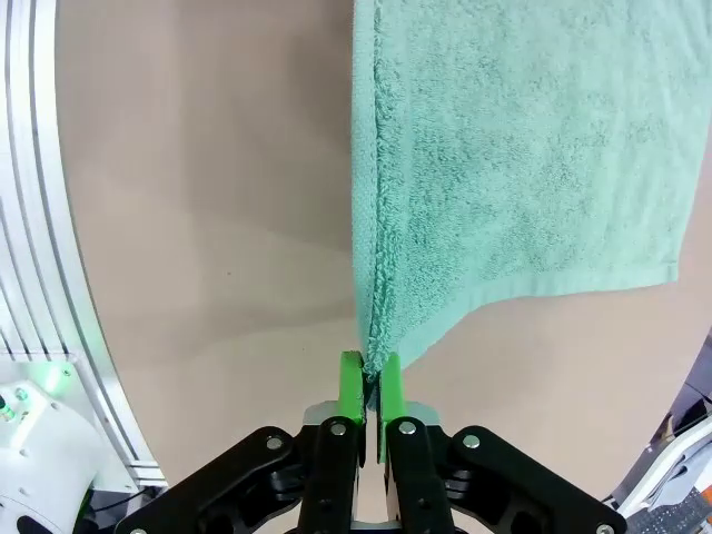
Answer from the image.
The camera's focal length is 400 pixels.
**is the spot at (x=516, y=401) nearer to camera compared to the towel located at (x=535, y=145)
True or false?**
False.

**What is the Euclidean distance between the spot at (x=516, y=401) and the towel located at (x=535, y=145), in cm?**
20.7 cm.

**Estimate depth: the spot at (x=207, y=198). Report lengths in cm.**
18.6 cm.

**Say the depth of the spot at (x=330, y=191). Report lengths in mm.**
197 mm.

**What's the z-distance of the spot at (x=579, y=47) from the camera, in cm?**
16.6 cm.

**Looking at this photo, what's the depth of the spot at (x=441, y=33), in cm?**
15.7 cm.

